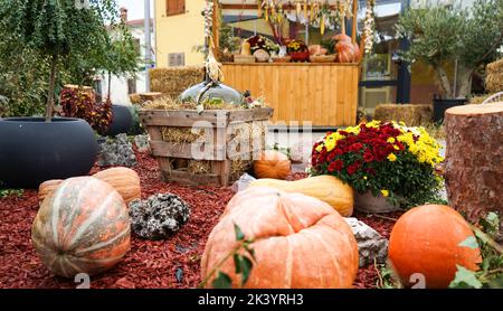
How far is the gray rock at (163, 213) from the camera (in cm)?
257.8
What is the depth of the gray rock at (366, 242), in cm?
222.3
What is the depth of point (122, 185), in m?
3.02
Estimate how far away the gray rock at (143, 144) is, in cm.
618.4
